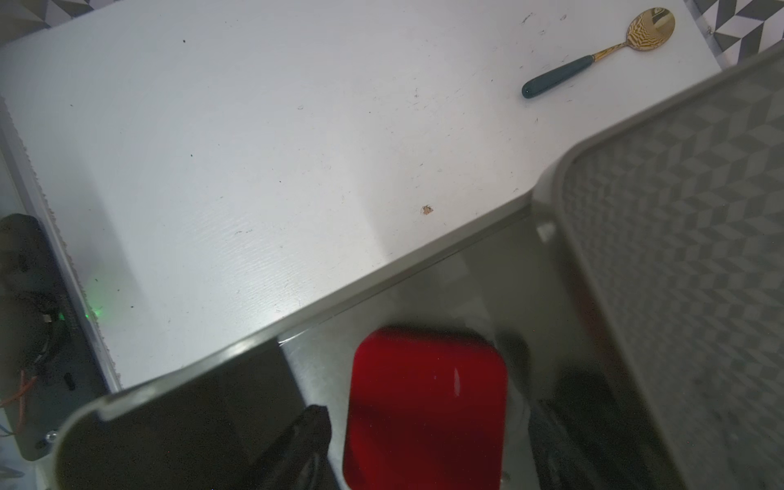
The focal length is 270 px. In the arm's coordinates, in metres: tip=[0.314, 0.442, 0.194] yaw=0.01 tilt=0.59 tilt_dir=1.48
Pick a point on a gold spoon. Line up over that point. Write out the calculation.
Gold spoon: pixel (651, 27)
Going straight down, the gripper lands at: (405, 334)
Error right in the picture: about 0.264 m
Error up in the picture: about 0.310 m
Picture right, in the arm's axes = (cos(yaw), sin(yaw)) = (cos(0.01), sin(0.01)) = (1.000, 0.010)
Picture up, in the arm's axes = (-sin(yaw), cos(yaw)) = (-0.010, 1.000)
Move = error right * picture right + error up * picture up = 0.264 * (1.000, 0.010) + 0.310 * (-0.010, 1.000) = (0.261, 0.313) m
Goal = tip + move = (0.314, 0.442) + (0.261, 0.313) = (0.575, 0.755) m
Length of the move = sqrt(0.261^2 + 0.313^2) = 0.408 m
Lined up to begin with (within 0.02 m)? 0.408 >= 0.02, so no
